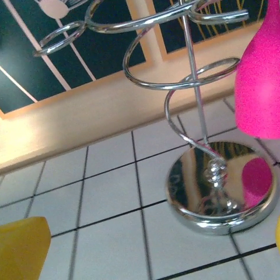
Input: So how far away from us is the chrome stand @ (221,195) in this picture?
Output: 27.6 centimetres
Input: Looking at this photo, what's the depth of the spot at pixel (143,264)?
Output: 26.7 centimetres
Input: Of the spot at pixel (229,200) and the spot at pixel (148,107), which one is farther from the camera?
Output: the spot at pixel (148,107)
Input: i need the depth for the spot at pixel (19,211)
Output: 41.2 centimetres
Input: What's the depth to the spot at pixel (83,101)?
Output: 48.1 centimetres
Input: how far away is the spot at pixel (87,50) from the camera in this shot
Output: 42.9 centimetres
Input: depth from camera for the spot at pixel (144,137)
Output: 45.1 centimetres
